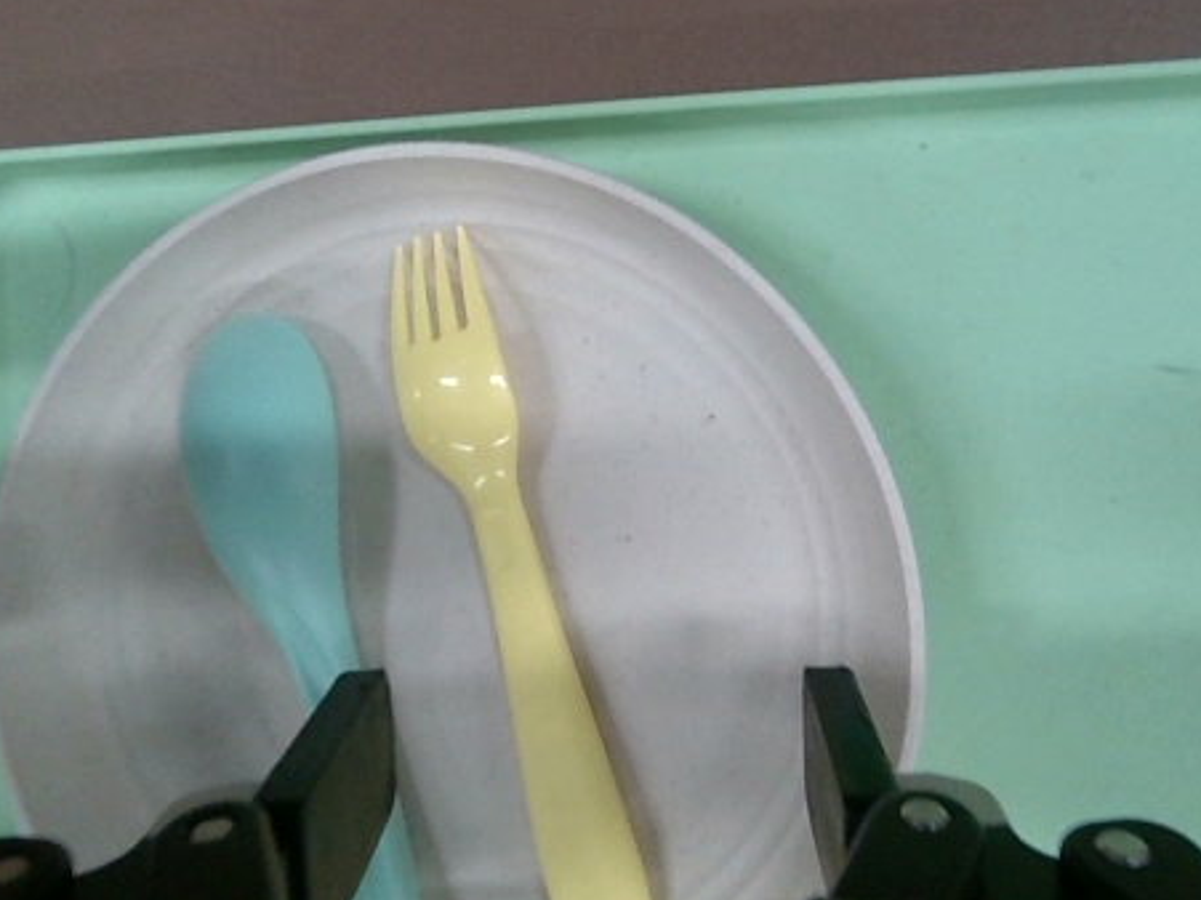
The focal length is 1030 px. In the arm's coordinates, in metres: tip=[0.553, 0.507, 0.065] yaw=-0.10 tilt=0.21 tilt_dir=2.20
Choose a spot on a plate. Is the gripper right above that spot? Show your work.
Plate: pixel (715, 504)
Going straight down, the gripper lands at: (650, 624)
Gap right in the image ≈ 0.014 m
Gap up in the image ≈ 0.025 m
Image right, in the arm's axes = (cos(yaw), sin(yaw)) = (cos(-0.10), sin(-0.10)) = (0.995, -0.100)
Image up, in the arm's axes = (-sin(yaw), cos(yaw)) = (0.100, 0.995)
Move = gap right * image right + gap up * image up = 0.014 * (0.995, -0.100) + 0.025 * (0.100, 0.995) = (0.016, 0.023) m
New position = tip + move = (0.553, 0.507) + (0.016, 0.023) = (0.569, 0.530) m
Distance to move = sqrt(0.016^2 + 0.023^2) = 0.028 m
Lined up (within 0.02 m)? 0.028 >= 0.02, so no
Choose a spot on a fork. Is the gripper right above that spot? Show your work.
Fork: pixel (448, 358)
Going straight down, the gripper lands at: (650, 624)
Gap right in the image ≈ -0.042 m
Gap up in the image ≈ 0.058 m
Image right, in the arm's axes = (cos(yaw), sin(yaw)) = (cos(-0.10), sin(-0.10)) = (0.995, -0.100)
Image up, in the arm's axes = (-sin(yaw), cos(yaw)) = (0.100, 0.995)
Move = gap right * image right + gap up * image up = -0.042 * (0.995, -0.100) + 0.058 * (0.100, 0.995) = (-0.036, 0.062) m
New position = tip + move = (0.553, 0.507) + (-0.036, 0.062) = (0.517, 0.569) m
Distance to move = sqrt((-0.036)^2 + 0.062^2) = 0.072 m
Lined up (within 0.02 m)? 0.072 >= 0.02, so no
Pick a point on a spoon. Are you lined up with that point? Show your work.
Spoon: pixel (259, 424)
Going straight down, the gripper lands at: (650, 624)
Gap right in the image ≈ -0.084 m
Gap up in the image ≈ 0.044 m
Image right, in the arm's axes = (cos(yaw), sin(yaw)) = (cos(-0.10), sin(-0.10)) = (0.995, -0.100)
Image up, in the arm's axes = (-sin(yaw), cos(yaw)) = (0.100, 0.995)
Move = gap right * image right + gap up * image up = -0.084 * (0.995, -0.100) + 0.044 * (0.100, 0.995) = (-0.079, 0.052) m
New position = tip + move = (0.553, 0.507) + (-0.079, 0.052) = (0.474, 0.559) m
Distance to move = sqrt((-0.079)^2 + 0.052^2) = 0.095 m
Lined up (within 0.02 m)? 0.095 >= 0.02, so no
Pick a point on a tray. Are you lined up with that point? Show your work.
Tray: pixel (1165, 320)
Going straight down, the gripper lands at: (650, 624)
Gap right in the image ≈ 0.108 m
Gap up in the image ≈ 0.064 m
Image right, in the arm's axes = (cos(yaw), sin(yaw)) = (cos(-0.10), sin(-0.10)) = (0.995, -0.100)
Image up, in the arm's axes = (-sin(yaw), cos(yaw)) = (0.100, 0.995)
Move = gap right * image right + gap up * image up = 0.108 * (0.995, -0.100) + 0.064 * (0.100, 0.995) = (0.114, 0.053) m
New position = tip + move = (0.553, 0.507) + (0.114, 0.053) = (0.667, 0.560) m
Distance to move = sqrt(0.114^2 + 0.053^2) = 0.126 m
Lined up (within 0.02 m)? 0.126 >= 0.02, so no
